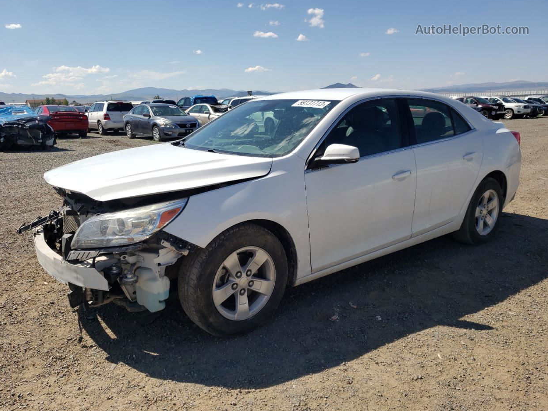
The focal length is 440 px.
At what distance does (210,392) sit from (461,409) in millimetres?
1451

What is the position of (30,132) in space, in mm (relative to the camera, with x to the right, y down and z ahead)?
(-8178, -2467, 14706)

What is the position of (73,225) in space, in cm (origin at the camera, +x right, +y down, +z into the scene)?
(-154, 15, 335)

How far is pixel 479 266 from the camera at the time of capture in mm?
4421

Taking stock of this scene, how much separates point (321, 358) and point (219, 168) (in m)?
1.49

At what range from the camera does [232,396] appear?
2592 millimetres

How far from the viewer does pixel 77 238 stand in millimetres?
2875

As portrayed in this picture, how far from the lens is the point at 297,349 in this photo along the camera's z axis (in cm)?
304

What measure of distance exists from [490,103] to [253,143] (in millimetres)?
33399

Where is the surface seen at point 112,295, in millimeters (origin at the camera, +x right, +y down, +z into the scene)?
(-1084, 601, 2929)

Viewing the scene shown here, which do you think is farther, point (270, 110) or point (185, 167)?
point (270, 110)

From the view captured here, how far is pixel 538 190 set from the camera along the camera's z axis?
25.0 ft

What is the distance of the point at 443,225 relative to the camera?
4.40 metres

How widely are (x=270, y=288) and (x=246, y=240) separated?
0.46 metres

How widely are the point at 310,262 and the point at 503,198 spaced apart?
9.68ft

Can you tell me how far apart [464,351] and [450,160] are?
1968 mm

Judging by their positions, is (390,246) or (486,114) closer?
(390,246)

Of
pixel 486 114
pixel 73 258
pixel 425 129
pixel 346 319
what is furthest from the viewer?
pixel 486 114

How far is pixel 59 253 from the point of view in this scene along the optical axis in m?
3.31

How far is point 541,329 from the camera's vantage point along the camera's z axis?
3280mm

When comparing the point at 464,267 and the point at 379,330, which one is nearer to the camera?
the point at 379,330

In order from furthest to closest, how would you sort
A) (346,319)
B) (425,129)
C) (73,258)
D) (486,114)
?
(486,114), (425,129), (346,319), (73,258)

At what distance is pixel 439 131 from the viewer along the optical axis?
14.3 feet
